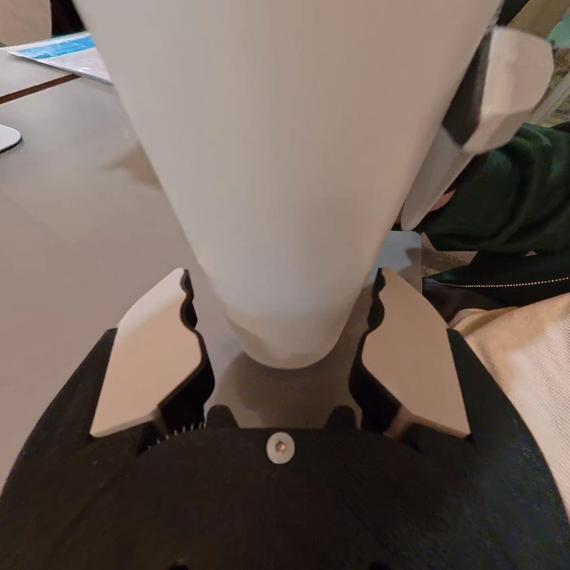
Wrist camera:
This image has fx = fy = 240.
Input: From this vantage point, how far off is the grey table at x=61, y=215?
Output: 230 mm.
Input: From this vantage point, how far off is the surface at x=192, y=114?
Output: 45 mm.
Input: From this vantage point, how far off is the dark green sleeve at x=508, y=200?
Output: 210 mm.
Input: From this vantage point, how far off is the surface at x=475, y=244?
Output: 247 mm.
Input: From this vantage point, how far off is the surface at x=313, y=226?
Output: 63 mm.
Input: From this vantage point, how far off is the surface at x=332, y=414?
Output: 59 mm.
